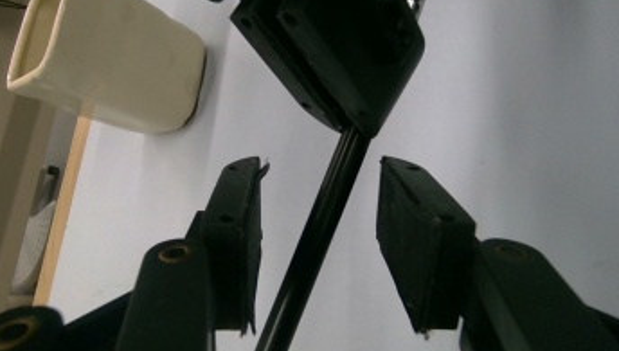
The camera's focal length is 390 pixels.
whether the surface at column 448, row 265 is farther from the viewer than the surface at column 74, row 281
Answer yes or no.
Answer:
No
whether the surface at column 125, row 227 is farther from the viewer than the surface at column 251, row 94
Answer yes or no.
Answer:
Yes
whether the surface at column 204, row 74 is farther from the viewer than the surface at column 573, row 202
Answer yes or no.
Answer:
Yes
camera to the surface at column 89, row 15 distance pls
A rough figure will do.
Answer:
About 0.22 m.
